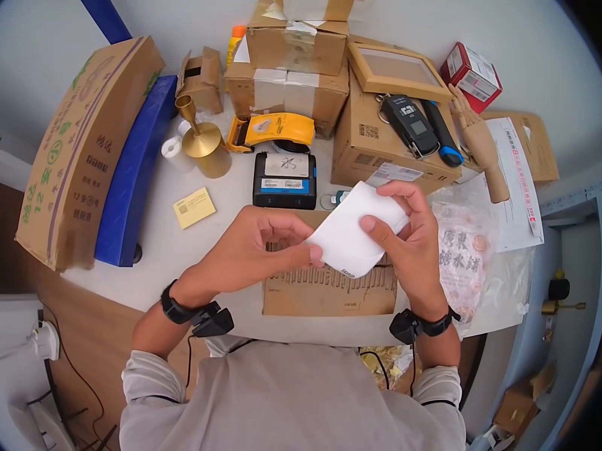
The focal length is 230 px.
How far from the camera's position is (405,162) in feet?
1.02

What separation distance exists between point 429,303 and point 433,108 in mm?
309

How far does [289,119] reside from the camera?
1.236 ft

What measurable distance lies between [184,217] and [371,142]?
13.75 inches

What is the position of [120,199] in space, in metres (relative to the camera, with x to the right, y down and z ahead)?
(-0.308, -0.044, 0.306)

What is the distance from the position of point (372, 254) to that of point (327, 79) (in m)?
0.28

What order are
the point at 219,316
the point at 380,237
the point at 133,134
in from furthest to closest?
the point at 133,134 → the point at 219,316 → the point at 380,237

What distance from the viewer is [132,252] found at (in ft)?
1.08

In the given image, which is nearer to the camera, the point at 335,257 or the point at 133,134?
the point at 335,257

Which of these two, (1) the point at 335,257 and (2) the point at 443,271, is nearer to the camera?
(1) the point at 335,257

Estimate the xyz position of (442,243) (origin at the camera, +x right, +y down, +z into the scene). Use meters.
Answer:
(0.300, 0.038, 0.422)

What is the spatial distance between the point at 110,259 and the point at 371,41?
647 mm

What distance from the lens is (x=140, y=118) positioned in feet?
1.09

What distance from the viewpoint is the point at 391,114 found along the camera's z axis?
295mm

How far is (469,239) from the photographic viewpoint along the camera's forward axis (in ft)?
1.33

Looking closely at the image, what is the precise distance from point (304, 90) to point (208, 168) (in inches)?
9.04

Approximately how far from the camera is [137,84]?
29.2 centimetres

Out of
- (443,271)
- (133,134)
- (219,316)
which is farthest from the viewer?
(443,271)

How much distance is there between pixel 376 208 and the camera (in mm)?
244

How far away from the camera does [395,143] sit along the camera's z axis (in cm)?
30.1

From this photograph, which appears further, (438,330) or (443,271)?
(443,271)

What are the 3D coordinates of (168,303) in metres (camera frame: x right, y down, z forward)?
(-0.157, 0.095, 0.233)

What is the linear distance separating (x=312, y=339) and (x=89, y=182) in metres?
0.49
